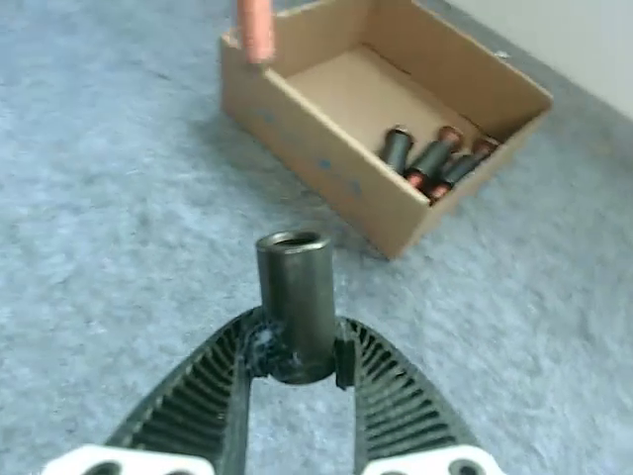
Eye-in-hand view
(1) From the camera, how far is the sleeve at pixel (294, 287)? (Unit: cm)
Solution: 10.0 cm
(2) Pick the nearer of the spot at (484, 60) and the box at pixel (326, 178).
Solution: The box at pixel (326, 178)
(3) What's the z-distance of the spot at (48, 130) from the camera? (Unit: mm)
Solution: 249 mm
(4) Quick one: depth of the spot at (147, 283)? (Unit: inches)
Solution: 8.3 in
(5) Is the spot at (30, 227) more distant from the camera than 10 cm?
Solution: Yep
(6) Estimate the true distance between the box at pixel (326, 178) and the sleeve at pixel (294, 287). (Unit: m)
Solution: 0.152 m
